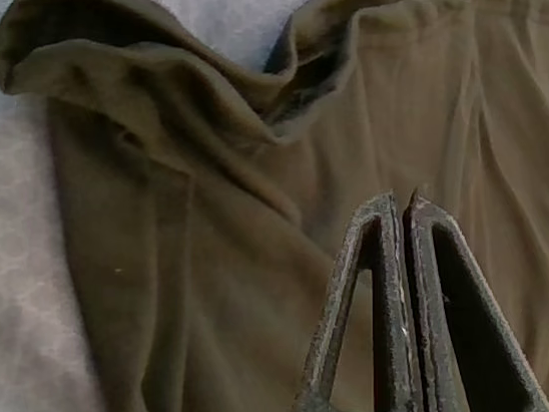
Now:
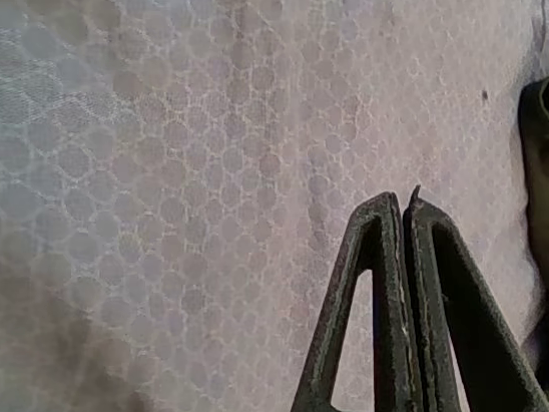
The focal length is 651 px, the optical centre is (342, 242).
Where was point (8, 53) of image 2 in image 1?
out of view
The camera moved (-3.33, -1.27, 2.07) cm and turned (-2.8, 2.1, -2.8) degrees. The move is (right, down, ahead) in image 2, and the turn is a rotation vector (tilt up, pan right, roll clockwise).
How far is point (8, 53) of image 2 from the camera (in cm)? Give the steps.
Match in image 1: out of view, so can't triangulate
Depth by eye ≈ 12.7 cm
